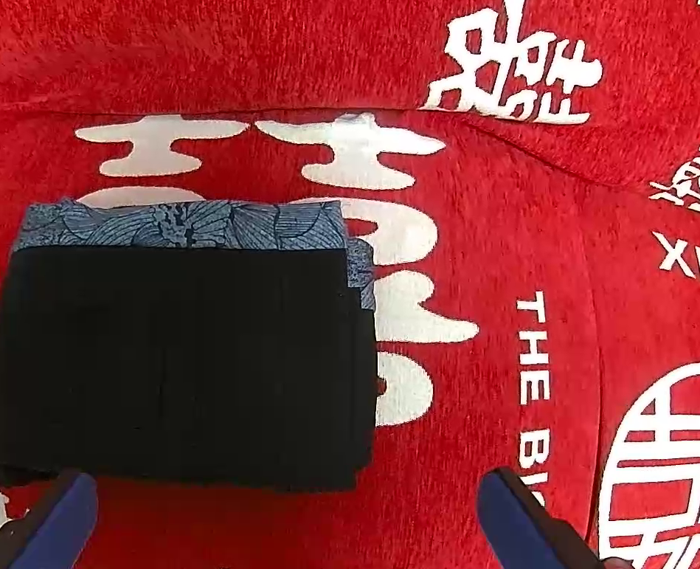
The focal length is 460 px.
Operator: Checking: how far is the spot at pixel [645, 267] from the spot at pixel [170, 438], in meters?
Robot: about 0.560 m
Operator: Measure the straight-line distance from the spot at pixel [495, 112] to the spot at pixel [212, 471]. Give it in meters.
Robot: about 0.432 m
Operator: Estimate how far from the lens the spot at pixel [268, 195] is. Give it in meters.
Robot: about 0.422 m
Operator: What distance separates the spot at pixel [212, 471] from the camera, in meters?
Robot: about 0.273 m
